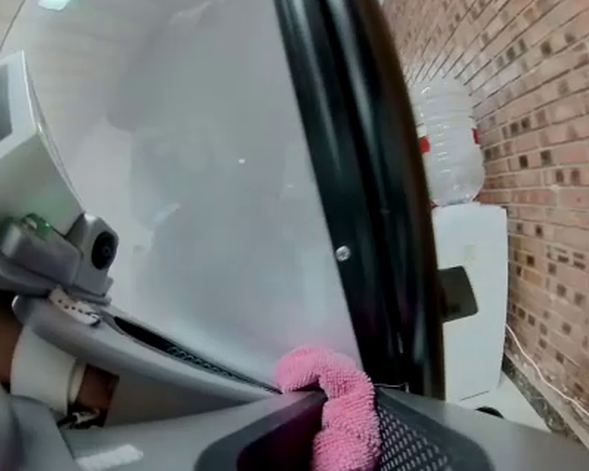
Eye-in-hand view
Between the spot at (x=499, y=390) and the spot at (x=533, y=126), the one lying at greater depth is the spot at (x=499, y=390).
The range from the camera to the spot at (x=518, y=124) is 49 cm.
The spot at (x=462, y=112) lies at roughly 58 cm from the camera.
